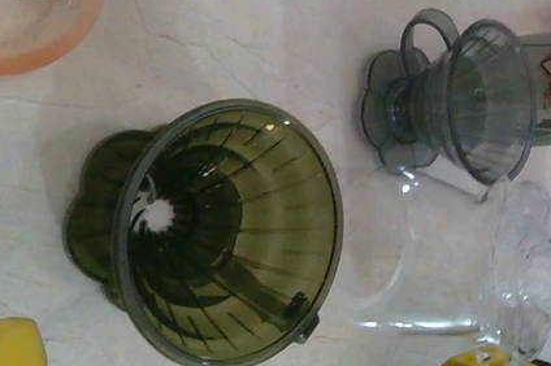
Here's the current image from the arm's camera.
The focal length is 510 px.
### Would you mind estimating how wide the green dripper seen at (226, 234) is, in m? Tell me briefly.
To fit around the green dripper seen at (226, 234), the fingers should spread 0.120 m.

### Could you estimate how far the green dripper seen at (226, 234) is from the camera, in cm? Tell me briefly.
From the viewpoint of this photo, the green dripper seen at (226, 234) is 25.5 cm away.

